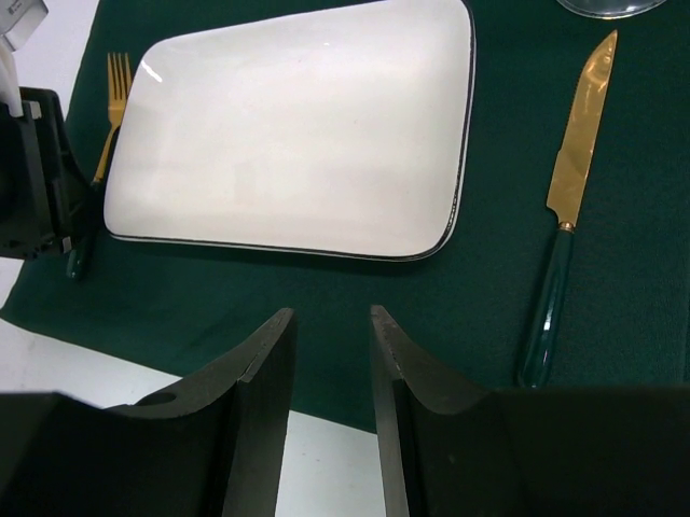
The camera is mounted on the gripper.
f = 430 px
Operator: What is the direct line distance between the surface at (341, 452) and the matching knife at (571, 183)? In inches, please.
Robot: About 7.5 inches
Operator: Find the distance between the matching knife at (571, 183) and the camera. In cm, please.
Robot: About 21.9 centimeters
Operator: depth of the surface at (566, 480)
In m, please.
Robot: About 0.029 meters
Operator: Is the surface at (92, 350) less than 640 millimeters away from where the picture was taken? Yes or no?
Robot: Yes
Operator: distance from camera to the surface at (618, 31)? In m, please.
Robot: About 0.227 meters
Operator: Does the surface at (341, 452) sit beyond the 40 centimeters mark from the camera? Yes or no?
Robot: No
